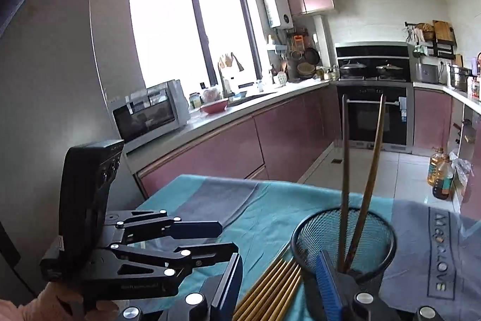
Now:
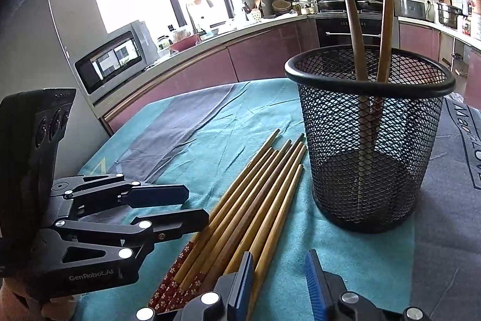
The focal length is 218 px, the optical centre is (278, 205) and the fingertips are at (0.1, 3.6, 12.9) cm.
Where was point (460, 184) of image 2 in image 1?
[414, 295]
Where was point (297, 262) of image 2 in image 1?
out of view
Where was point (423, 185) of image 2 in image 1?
[382, 298]
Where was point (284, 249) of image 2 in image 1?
out of view
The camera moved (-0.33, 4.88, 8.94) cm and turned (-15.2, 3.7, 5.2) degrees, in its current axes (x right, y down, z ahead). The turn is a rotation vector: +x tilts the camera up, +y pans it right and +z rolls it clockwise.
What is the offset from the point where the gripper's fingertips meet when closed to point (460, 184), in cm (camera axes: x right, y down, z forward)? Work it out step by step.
In image 1: (414, 295)
Lens distortion: too large to triangulate
Depth by eye ≈ 13.1 cm
Right of the camera ≈ 14.9 cm
Down from the camera ≈ -1.7 cm
Offset = (right, down, depth) - fingertips = (14.9, -1.7, 13.1) - (0.1, 3.6, 12.9) = (14.8, -5.3, 0.2) cm
If I closed now, would that point be between the fingertips? no
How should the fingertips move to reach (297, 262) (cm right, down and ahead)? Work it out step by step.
In image 1: out of view, so can't triangulate
Depth by eye ≈ 12.8 cm
Right of the camera = (x - centre x) · depth / focal length = (297 - 278) · 12.8 / 218 = 1.1 cm
Down from the camera = (y - centre y) · depth / focal length = (262 - 205) · 12.8 / 218 = 3.3 cm
Offset = (right, down, depth) - fingertips = (1.1, 3.3, 12.8) - (0.1, 3.6, 12.9) = (1.0, -0.3, -0.1) cm
If I closed now, would that point be between the fingertips? yes
